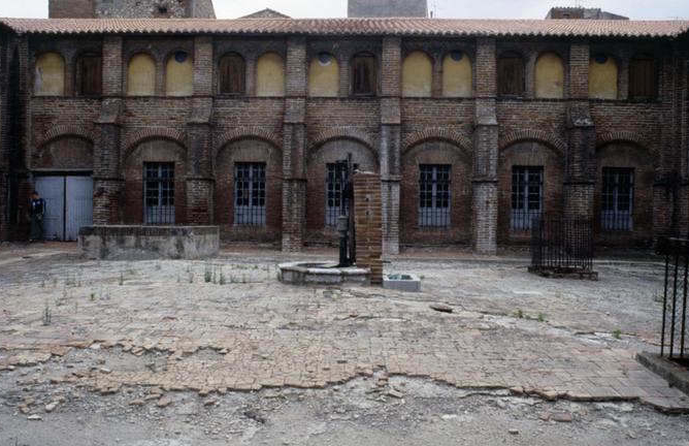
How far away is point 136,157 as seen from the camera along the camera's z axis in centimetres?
2070

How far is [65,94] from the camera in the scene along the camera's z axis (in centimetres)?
2083

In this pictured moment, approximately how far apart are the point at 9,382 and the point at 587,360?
18.1 ft

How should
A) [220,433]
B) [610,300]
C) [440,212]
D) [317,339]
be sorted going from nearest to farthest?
[220,433], [317,339], [610,300], [440,212]

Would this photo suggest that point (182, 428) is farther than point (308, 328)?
No

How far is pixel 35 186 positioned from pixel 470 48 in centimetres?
1638

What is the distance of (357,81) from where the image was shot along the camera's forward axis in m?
20.1

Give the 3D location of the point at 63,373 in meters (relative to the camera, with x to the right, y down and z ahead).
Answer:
(-2.58, 1.38, 5.35)

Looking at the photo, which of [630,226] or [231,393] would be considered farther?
[630,226]

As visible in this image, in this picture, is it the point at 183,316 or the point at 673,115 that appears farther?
the point at 673,115

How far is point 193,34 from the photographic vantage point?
65.3 feet

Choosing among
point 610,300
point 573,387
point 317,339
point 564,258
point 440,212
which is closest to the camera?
point 573,387

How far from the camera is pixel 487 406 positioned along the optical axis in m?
4.77

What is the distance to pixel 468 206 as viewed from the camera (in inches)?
788

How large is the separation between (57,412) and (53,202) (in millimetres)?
18875

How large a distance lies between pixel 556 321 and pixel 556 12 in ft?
83.9

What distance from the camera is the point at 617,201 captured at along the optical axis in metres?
19.9

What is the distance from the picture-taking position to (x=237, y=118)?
2024cm

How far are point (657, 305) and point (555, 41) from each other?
1233 cm

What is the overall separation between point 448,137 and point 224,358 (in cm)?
1540

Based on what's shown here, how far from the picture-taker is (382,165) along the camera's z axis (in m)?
19.4

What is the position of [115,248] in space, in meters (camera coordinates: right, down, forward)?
(-5.95, 0.65, 15.05)

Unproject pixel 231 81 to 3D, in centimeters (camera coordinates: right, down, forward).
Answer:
(-400, -503, 2040)
